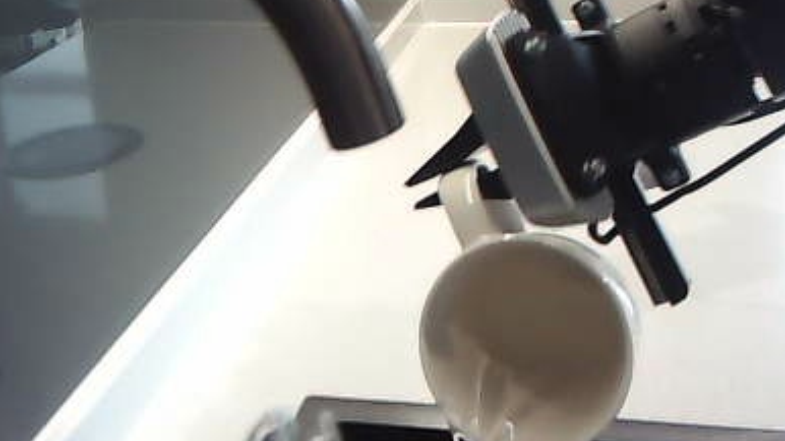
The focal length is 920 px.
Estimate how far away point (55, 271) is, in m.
0.587
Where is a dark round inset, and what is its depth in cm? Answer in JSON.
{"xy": [80, 149], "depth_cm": 61.5}
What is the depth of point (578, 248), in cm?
38.8
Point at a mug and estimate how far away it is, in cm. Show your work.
Position in the image: (527, 318)
Opposite edges: (425, 303), (632, 333)
Apparent span = sqrt((632 - 425)^2 + (333 - 303)^2) = 209 px
True span: about 8.8 cm
Depth = focal length * true span / apparent span = 920 * 8.8 / 209 = 38.7 cm
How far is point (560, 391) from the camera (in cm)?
38.7
